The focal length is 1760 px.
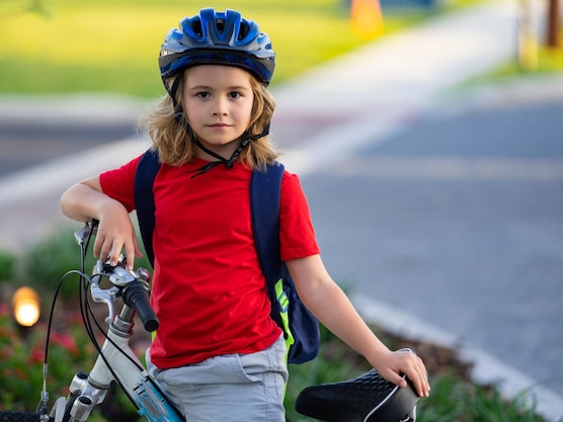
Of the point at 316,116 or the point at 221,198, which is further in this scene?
the point at 316,116

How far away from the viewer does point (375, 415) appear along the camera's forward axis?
4.49 metres

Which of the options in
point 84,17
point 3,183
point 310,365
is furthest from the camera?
point 84,17

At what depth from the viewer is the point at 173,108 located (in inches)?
195

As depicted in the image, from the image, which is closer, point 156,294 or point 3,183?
point 156,294

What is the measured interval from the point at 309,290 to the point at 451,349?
4464mm

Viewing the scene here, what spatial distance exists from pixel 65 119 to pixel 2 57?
7.81m

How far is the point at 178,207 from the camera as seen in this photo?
15.8 feet

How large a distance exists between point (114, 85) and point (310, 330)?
21.8 m

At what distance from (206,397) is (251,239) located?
0.45 metres

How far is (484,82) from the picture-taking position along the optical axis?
24.8 meters

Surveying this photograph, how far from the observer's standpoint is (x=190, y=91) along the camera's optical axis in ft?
15.5

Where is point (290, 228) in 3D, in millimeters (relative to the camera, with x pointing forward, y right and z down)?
(4737, 23, 46)

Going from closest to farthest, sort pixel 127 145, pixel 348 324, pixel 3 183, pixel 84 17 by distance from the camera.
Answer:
pixel 348 324 → pixel 3 183 → pixel 127 145 → pixel 84 17

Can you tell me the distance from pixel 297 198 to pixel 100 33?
30.7 m

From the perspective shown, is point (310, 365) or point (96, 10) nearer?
point (310, 365)

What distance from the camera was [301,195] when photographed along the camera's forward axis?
190 inches

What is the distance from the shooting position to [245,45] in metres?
4.68

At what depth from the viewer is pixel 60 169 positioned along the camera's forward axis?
61.2 ft

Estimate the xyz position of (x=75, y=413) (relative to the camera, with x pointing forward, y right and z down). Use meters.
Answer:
(4.82, -0.56, 0.56)

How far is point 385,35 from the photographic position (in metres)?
33.2

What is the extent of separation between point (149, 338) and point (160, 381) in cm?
435

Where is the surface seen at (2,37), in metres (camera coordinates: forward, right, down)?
(34.50, -5.47, -3.40)
